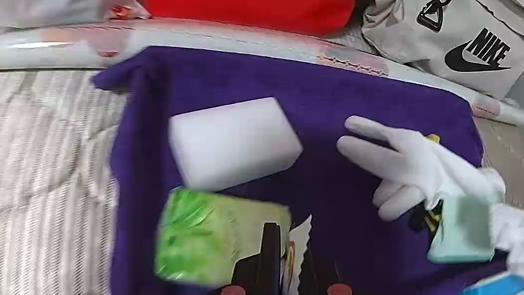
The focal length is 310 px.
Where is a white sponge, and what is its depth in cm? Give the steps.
Location: (227, 146)
Edges: (223, 105), (247, 181)
Size in pixels = √((247 - 223)² + (181 - 105)²) = 80 px
Actual size ≈ 5.5 cm
Distance from the camera = focal length × actual size / size in pixels = 310 × 5.5 / 80 = 21.3 cm
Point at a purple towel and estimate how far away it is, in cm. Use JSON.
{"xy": [377, 256], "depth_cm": 22.3}
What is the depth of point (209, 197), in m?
0.175
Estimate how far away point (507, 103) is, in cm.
41.8
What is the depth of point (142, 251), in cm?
14.8
